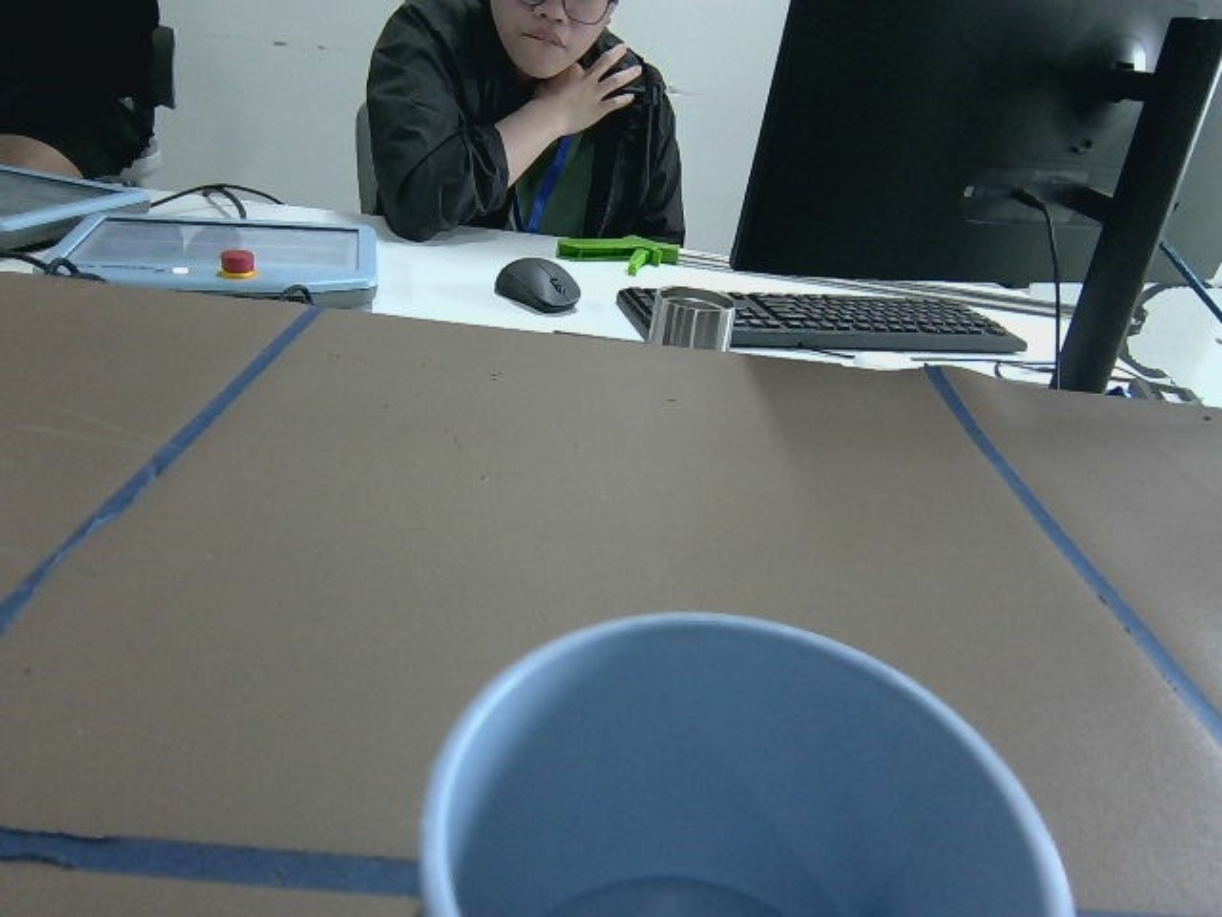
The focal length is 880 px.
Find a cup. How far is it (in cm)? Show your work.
Location: (694, 316)
Endpoints: (653, 313), (732, 323)
Span in pixels = √((732 − 653)² + (323 − 313)²) = 80 px
Actual span ≈ 5.5 cm
Distance = focal length × actual span ÷ span in pixels = 880 × 5.5 ÷ 80 = 60.5 cm
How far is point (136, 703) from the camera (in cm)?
25.3
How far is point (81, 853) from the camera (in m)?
0.210
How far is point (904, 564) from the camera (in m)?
0.372
